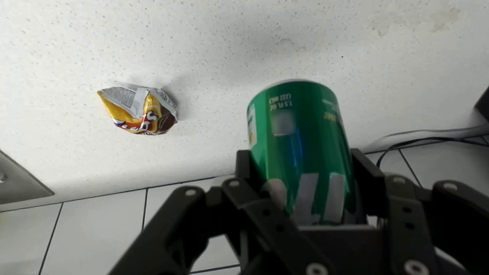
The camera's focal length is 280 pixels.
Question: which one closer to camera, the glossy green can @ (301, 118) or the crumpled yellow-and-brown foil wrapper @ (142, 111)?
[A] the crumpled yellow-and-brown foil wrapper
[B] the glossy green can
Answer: B

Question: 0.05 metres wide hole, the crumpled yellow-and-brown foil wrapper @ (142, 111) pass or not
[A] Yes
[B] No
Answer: B

